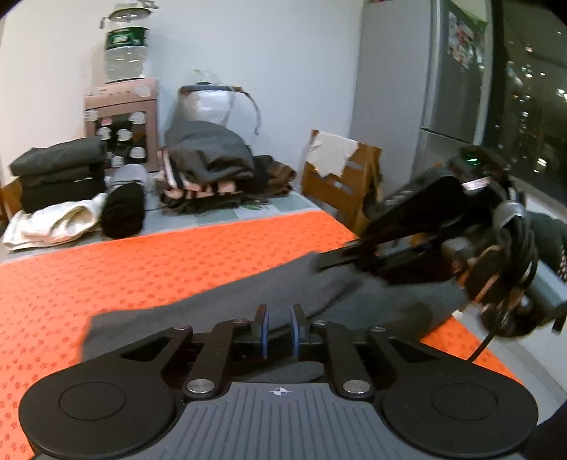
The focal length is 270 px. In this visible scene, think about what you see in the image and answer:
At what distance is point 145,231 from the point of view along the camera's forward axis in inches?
19.94

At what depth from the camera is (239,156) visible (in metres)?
0.55

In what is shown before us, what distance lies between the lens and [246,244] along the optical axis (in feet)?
1.61

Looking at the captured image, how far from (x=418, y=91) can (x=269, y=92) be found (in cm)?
71.2

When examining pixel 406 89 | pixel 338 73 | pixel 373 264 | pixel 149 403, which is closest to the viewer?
pixel 149 403

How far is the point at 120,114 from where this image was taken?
0.71 meters

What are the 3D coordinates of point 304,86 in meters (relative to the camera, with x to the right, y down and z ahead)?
(0.124, -0.813, 1.175)

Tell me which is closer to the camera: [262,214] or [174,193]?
[174,193]

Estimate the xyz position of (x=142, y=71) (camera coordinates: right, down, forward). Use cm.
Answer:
(-51.4, -65.5, 73.6)

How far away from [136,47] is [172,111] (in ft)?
1.12

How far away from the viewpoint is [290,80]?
113.0 cm

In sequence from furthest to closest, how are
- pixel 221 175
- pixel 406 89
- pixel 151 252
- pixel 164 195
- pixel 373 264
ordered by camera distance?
pixel 406 89 → pixel 164 195 → pixel 221 175 → pixel 151 252 → pixel 373 264

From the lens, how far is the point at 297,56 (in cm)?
107.3

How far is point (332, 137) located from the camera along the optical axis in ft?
3.84

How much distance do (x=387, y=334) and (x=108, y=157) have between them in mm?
999

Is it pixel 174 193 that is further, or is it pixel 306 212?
pixel 306 212

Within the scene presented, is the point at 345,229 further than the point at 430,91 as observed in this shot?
No

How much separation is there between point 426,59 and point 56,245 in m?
1.47

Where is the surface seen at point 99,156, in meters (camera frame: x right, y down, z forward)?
(-0.417, -0.206, 0.485)

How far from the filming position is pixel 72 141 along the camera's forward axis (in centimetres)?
49.3

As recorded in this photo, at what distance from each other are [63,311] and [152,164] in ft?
2.29

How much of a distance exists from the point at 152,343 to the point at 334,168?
1230 millimetres

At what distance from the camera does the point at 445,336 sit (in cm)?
31.1
